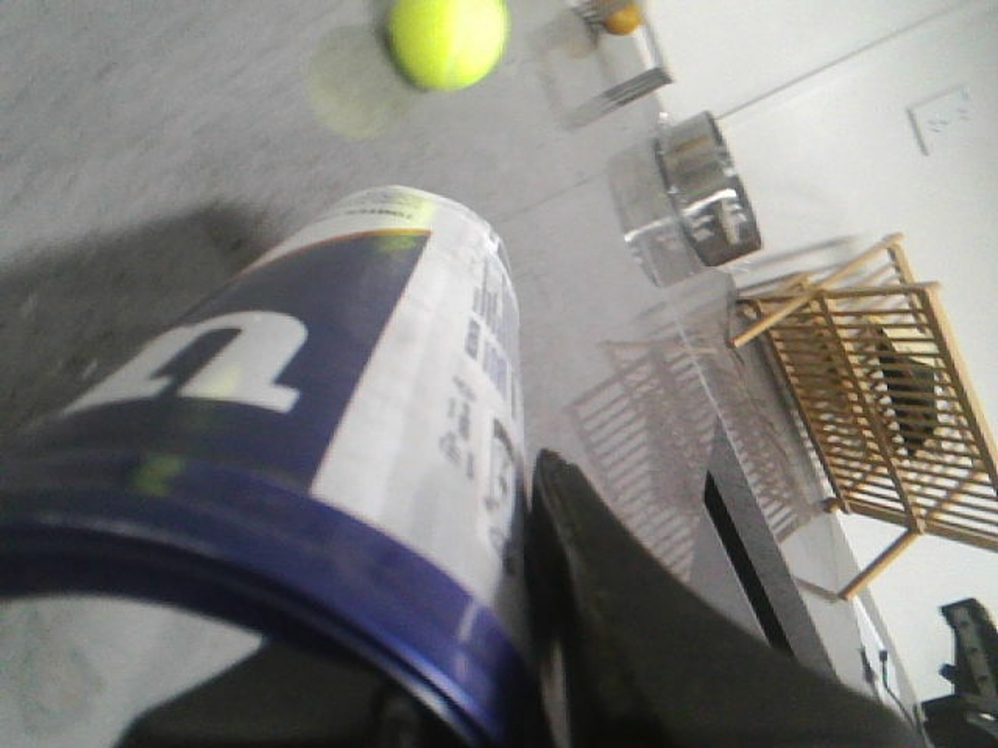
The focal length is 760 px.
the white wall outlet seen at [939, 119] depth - 1234mm
